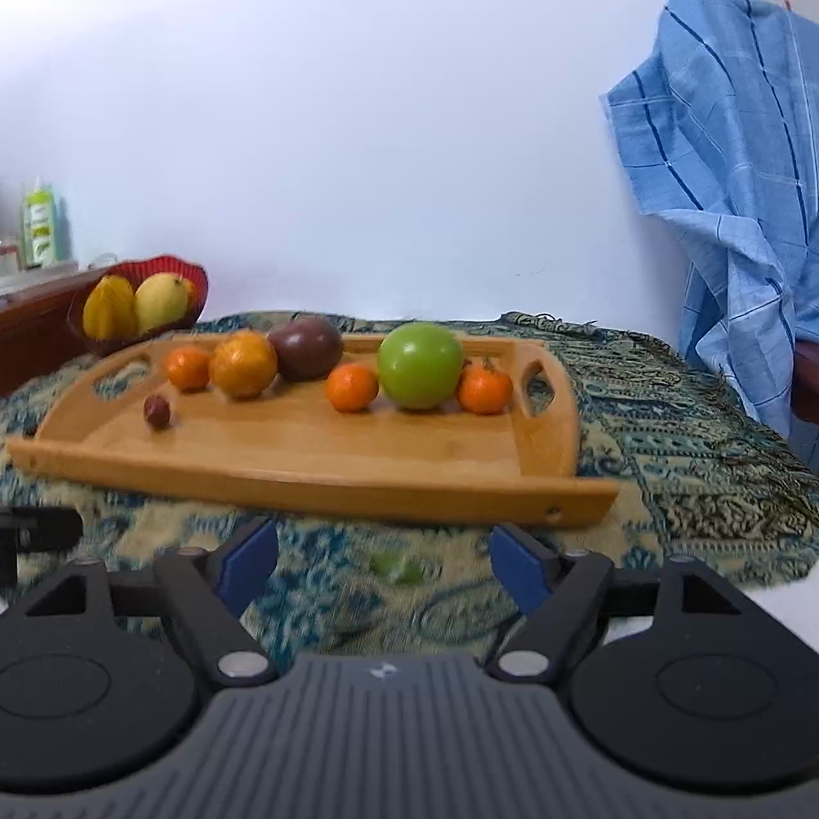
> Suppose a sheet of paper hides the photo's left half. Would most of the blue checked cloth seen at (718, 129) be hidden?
no
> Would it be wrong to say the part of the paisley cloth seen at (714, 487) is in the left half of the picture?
yes
